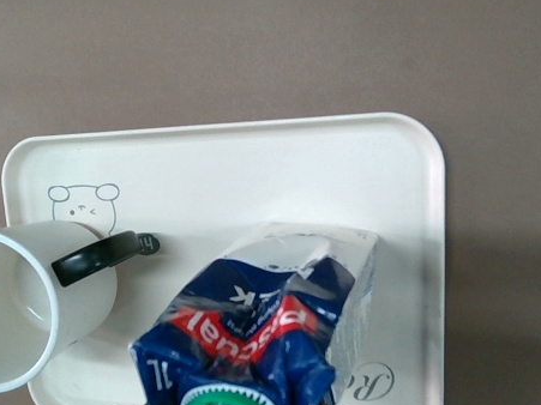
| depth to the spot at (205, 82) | 0.307 m |
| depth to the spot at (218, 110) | 0.306 m |
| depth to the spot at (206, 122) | 0.309 m |
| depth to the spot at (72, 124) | 0.335 m |
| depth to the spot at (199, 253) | 0.318 m |
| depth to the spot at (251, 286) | 0.158 m |
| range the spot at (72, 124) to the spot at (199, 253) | 0.131 m |
